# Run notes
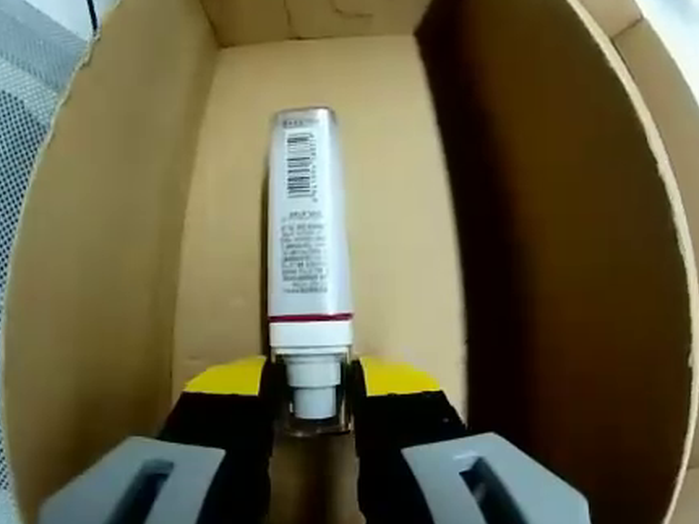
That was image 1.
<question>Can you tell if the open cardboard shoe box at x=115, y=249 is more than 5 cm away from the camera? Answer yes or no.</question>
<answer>yes</answer>
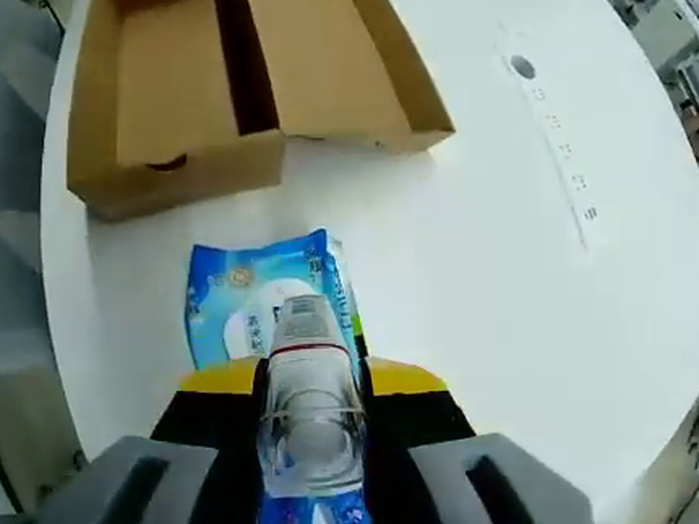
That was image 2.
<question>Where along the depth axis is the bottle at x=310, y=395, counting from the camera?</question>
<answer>approximately 9 cm</answer>
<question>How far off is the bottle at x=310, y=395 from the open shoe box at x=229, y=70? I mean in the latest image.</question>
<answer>approximately 32 cm</answer>
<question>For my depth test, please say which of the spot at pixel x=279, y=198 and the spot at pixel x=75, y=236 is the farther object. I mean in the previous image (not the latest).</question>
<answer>the spot at pixel x=279, y=198</answer>
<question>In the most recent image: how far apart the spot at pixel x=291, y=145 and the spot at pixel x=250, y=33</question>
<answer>approximately 11 cm</answer>
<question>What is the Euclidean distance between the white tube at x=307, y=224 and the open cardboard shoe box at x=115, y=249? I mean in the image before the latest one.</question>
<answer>approximately 7 cm</answer>
